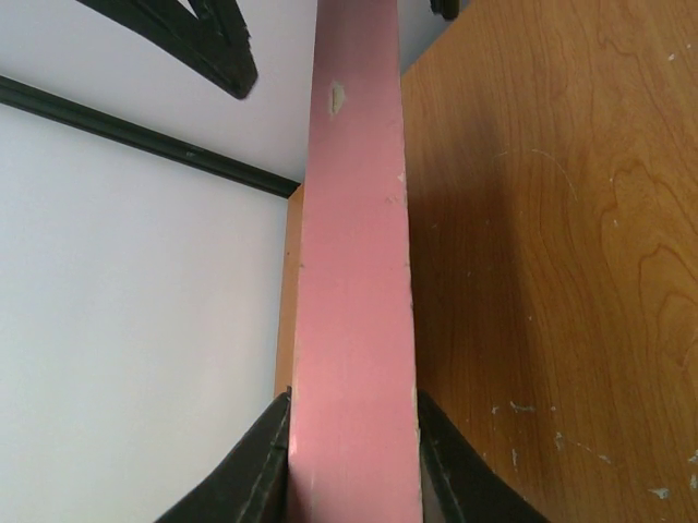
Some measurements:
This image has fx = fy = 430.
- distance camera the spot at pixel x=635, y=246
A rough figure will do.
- 261 mm
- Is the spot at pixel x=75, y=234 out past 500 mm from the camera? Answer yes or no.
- yes
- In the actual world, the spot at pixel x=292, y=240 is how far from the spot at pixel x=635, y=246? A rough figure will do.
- 571 mm
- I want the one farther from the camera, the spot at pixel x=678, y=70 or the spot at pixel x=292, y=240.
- the spot at pixel x=292, y=240
